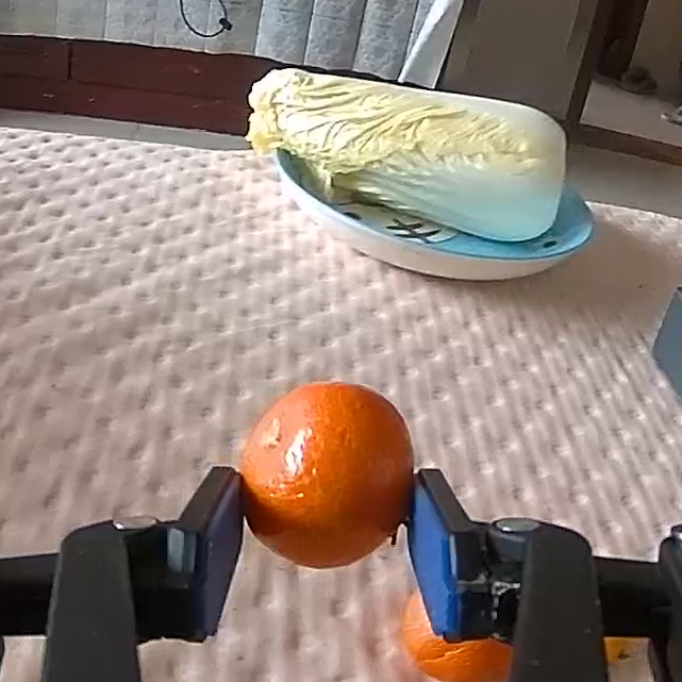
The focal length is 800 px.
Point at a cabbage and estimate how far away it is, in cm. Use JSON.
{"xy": [479, 165], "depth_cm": 44.7}
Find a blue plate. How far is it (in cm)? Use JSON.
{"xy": [444, 262], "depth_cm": 41.9}
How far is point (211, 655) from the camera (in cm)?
22.1
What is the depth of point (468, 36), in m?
2.091
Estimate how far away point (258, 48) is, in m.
1.707
